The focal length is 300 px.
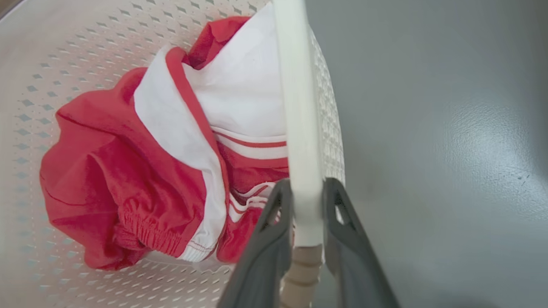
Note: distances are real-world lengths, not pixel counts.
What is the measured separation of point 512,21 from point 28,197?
479mm

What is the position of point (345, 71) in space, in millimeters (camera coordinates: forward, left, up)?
(358, -88, 100)

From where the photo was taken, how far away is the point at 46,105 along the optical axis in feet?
0.838

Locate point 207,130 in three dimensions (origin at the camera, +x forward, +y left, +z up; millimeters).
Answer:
(194, 42, 15)

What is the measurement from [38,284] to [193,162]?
0.162 m

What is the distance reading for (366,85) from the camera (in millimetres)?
347

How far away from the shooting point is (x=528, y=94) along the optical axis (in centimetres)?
27.5

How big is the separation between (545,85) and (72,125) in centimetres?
42.1

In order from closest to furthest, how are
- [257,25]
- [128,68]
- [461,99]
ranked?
[257,25] → [128,68] → [461,99]

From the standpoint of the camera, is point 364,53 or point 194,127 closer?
point 194,127

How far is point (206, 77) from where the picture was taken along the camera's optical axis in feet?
0.675

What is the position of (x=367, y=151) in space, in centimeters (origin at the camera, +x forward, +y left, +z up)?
(34.5, -11.2, 0.2)

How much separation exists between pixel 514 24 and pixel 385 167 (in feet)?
0.639

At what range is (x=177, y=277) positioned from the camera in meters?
0.235

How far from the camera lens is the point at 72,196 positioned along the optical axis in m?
0.216

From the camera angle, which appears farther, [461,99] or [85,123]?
[461,99]

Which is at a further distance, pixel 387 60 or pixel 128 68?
pixel 387 60

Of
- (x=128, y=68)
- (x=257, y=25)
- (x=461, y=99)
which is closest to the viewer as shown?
(x=257, y=25)

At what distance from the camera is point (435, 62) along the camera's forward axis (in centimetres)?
31.5

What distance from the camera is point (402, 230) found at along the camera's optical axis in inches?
12.85

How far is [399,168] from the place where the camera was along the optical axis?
330 millimetres

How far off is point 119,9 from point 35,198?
17.2cm

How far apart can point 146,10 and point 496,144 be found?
0.340 metres
